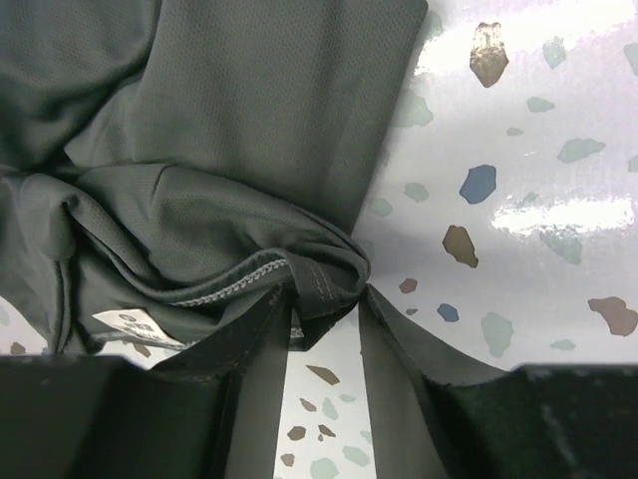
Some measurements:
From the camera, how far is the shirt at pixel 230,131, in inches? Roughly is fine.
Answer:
6 inches
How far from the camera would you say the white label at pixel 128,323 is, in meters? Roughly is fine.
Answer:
0.16 meters
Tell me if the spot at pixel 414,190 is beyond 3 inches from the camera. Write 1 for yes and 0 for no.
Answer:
1
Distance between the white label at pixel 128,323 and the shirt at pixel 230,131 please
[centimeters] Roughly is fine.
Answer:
9 centimeters
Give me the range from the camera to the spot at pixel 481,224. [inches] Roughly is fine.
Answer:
6 inches
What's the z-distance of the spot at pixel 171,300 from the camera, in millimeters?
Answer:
152 millimeters
